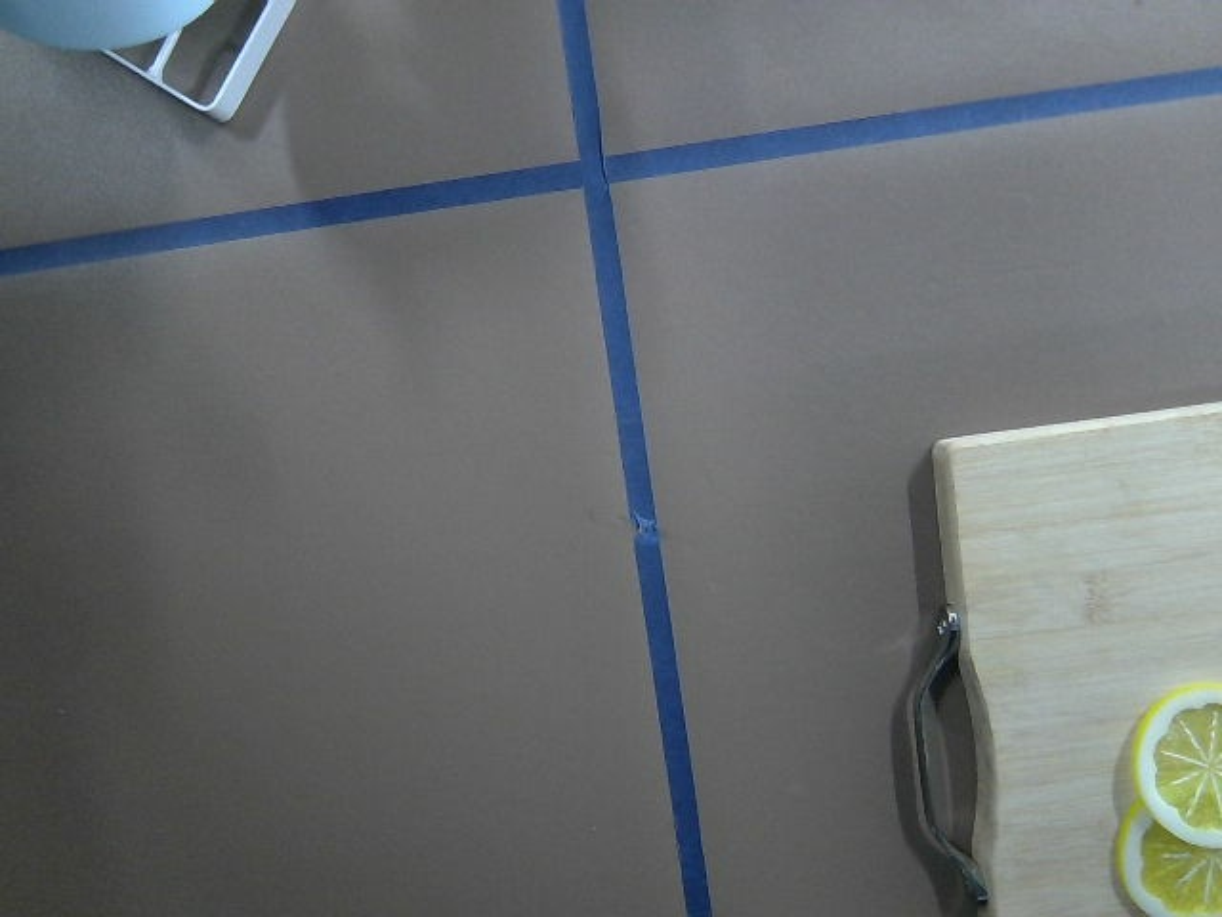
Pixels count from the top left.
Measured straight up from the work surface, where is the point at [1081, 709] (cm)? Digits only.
1.7
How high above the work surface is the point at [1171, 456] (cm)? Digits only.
1.6
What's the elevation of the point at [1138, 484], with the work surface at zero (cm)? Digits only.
1.6
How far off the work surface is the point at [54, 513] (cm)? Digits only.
0.0
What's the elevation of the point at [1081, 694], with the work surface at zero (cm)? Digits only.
1.7
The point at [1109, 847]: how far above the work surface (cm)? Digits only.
1.8
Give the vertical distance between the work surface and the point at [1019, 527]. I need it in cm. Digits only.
1.6
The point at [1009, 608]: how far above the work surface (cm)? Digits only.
1.6
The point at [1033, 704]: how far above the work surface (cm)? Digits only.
1.7
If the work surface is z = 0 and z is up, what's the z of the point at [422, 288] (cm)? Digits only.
0.0
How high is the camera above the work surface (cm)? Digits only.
33.2
